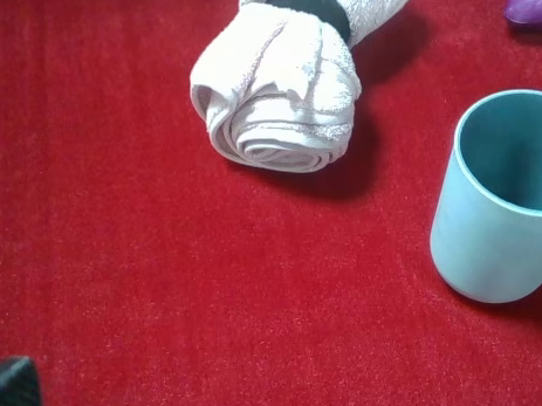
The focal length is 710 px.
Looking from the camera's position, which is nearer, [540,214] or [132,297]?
[540,214]

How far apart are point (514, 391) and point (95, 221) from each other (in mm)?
241

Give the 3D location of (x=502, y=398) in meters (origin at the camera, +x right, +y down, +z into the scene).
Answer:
(0.111, 0.094, 0.333)

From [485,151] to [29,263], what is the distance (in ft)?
0.811

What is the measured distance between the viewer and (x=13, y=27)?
20.22 inches

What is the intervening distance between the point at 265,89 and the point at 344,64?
48mm

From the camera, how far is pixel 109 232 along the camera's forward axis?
1.322ft

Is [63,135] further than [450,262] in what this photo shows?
Yes

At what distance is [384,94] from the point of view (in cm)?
46.0

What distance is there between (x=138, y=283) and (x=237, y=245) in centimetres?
5.6

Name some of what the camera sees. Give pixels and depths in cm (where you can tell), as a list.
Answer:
- pale blue-green cup (516, 205)
- red desk (111, 295): 37.8 cm
- rolled pink towel (288, 84): 35.7 cm

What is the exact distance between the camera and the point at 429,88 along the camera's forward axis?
462mm

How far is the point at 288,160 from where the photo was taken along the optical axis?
39.1cm

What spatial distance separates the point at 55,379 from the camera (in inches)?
13.70

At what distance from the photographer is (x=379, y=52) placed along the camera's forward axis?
0.485 meters

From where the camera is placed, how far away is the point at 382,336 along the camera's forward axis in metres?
0.356

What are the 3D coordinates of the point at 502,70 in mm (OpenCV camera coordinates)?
(154, -88, 470)

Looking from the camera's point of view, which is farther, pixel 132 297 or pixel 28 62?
pixel 28 62
